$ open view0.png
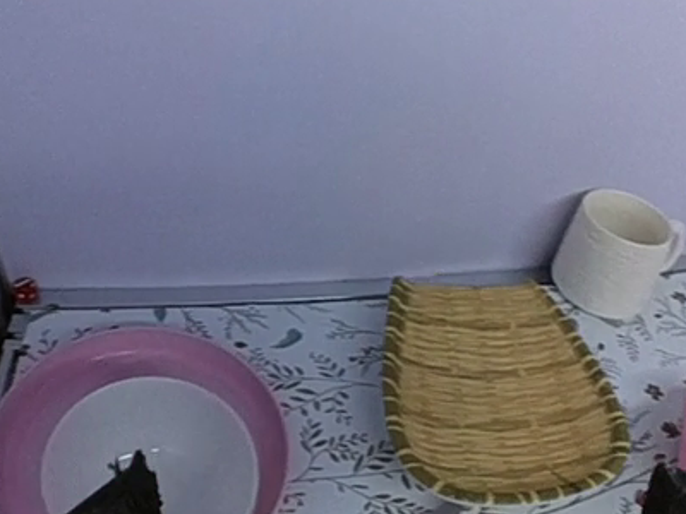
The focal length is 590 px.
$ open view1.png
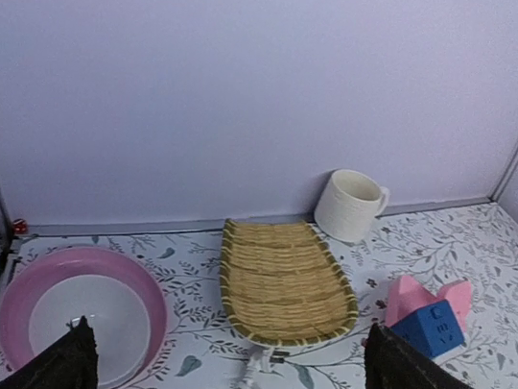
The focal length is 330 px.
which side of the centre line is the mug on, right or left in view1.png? right
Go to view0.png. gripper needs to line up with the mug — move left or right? right
